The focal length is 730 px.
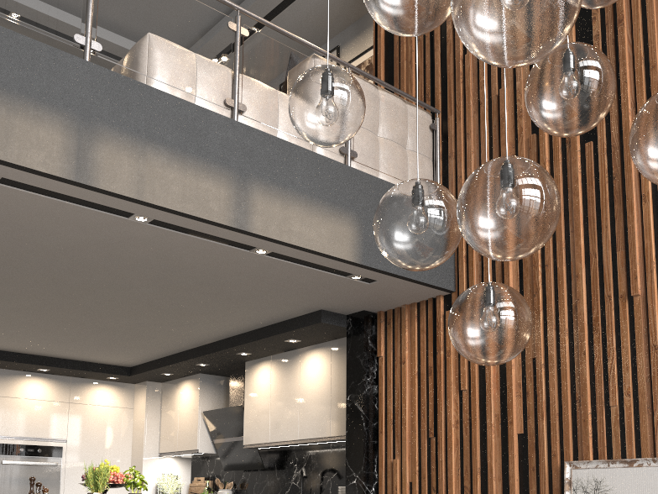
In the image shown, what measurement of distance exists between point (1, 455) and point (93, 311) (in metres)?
2.71

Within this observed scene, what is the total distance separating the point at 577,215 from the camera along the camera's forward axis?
14.5 ft

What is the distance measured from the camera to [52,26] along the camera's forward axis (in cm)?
373

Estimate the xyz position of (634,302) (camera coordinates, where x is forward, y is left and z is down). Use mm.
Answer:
(4002, -1673, 295)

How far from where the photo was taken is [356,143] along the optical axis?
4.88m

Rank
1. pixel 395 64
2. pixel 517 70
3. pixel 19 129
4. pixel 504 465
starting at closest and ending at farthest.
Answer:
pixel 19 129 < pixel 504 465 < pixel 517 70 < pixel 395 64

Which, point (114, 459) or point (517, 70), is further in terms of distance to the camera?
point (114, 459)

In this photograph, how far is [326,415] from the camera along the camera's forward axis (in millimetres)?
5921

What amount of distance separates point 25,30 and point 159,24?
4343mm

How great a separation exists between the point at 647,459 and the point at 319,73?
2.91 metres

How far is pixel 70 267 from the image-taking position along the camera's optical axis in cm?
468

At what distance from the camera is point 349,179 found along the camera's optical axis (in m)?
4.65

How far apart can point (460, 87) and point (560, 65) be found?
3532mm

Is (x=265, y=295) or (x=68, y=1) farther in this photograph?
(x=265, y=295)

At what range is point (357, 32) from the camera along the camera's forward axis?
7.49m

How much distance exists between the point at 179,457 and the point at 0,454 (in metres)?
1.86

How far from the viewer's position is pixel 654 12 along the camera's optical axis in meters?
4.39

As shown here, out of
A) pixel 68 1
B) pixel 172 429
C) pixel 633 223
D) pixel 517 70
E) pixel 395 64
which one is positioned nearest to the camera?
pixel 68 1

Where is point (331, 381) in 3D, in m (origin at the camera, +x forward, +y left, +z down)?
(5.97, -0.02, 1.10)

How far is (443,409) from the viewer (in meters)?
4.86

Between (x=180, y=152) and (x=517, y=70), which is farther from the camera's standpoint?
(x=517, y=70)

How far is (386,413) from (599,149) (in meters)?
2.29

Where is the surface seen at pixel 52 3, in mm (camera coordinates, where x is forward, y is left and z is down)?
(3760, 1286, -1105)
